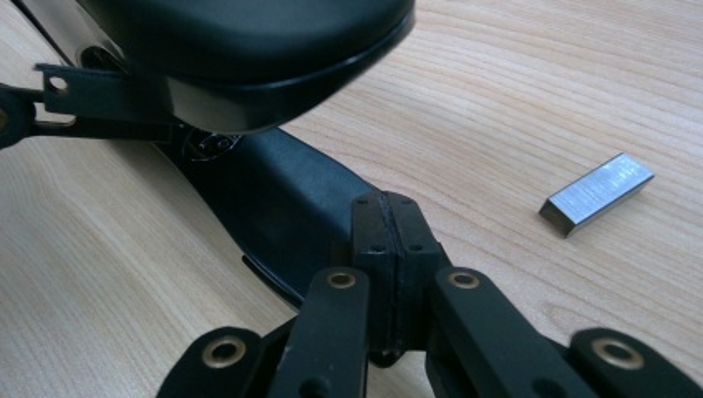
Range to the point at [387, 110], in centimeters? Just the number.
16.6
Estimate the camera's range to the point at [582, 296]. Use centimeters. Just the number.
11.2
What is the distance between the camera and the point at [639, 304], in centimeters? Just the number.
10.9
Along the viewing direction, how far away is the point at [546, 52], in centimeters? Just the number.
17.2
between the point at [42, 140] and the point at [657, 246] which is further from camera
point at [42, 140]
